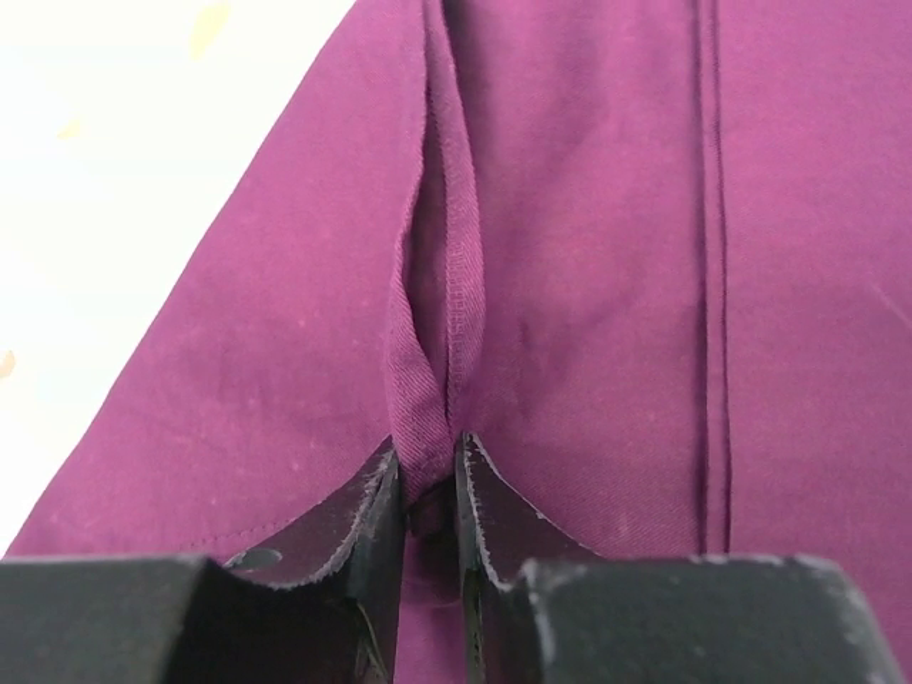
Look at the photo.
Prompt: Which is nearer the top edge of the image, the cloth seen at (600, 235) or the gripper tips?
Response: the cloth seen at (600, 235)

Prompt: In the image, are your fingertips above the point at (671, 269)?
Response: no

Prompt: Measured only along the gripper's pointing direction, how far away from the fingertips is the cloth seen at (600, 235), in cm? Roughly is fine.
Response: 4 centimeters

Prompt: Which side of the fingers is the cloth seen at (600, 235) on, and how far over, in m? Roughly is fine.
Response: right by 0.04 meters

